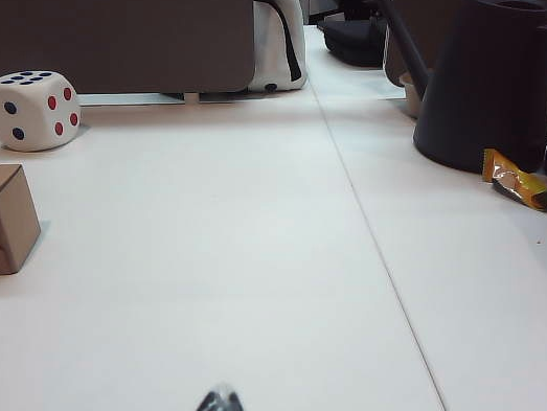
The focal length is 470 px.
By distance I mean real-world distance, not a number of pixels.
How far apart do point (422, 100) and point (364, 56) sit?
421 millimetres

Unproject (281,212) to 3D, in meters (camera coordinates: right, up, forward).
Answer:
(0.008, -0.007, 0.455)

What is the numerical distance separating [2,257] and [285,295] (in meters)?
0.22

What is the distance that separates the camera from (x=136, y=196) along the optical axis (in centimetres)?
48.8

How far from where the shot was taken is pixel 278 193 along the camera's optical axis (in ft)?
1.61

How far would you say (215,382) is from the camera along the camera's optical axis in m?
0.28

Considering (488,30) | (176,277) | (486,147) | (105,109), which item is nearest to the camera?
(176,277)

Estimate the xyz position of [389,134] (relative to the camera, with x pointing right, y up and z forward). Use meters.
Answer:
(0.155, 0.095, 0.637)

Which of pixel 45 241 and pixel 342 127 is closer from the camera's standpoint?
pixel 45 241

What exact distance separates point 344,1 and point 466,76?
292.1 centimetres

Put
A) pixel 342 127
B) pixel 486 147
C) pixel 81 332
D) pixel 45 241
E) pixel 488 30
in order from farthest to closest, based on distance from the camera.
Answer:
pixel 342 127
pixel 486 147
pixel 488 30
pixel 45 241
pixel 81 332

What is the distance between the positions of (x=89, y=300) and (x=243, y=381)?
13.7cm

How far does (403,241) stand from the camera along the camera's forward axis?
0.41 metres

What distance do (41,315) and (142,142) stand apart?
32.6 cm

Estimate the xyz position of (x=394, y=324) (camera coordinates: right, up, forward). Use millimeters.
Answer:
(82, -81, 322)

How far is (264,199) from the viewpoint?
47.9 centimetres

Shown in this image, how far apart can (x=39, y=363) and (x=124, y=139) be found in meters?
0.39

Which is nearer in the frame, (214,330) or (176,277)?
(214,330)

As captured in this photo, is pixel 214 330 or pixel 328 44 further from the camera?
pixel 328 44

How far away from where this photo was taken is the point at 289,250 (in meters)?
0.40

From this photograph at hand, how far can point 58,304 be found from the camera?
0.34 meters

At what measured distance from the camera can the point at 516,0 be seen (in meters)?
0.50

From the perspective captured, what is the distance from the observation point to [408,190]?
19.42 inches
